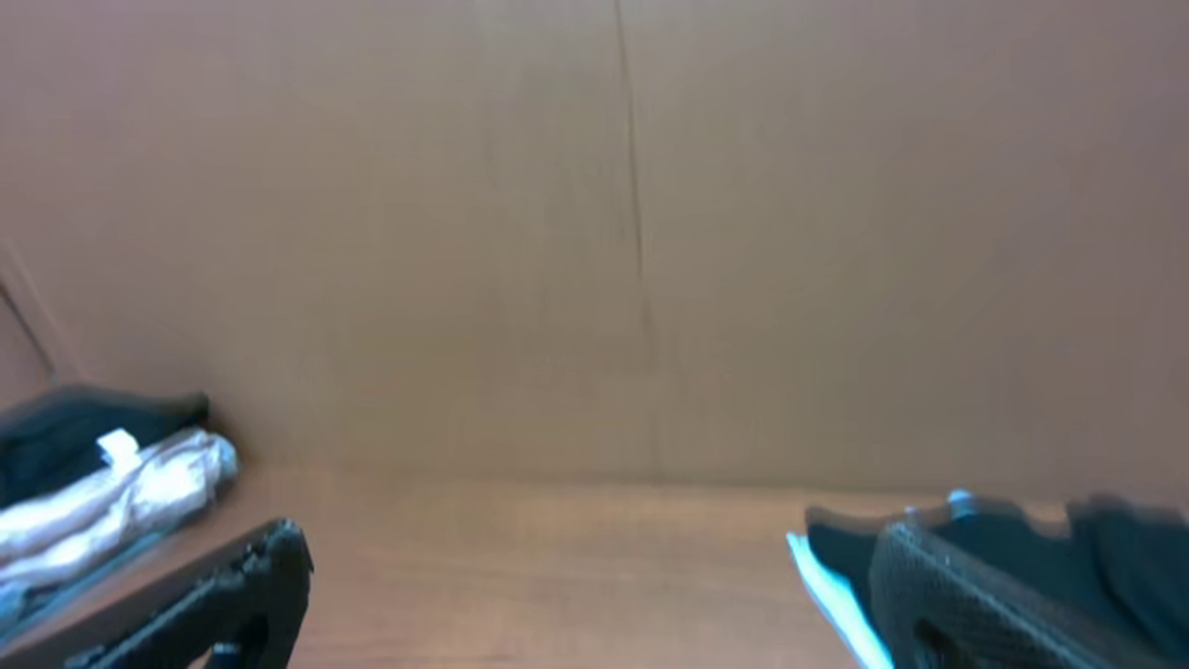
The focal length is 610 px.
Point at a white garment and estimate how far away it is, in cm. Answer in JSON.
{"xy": [71, 526], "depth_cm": 61.6}
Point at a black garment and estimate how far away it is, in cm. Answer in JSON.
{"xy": [51, 428], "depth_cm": 67.4}
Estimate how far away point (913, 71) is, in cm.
48.2
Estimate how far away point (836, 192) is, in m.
0.535
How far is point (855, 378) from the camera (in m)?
0.608
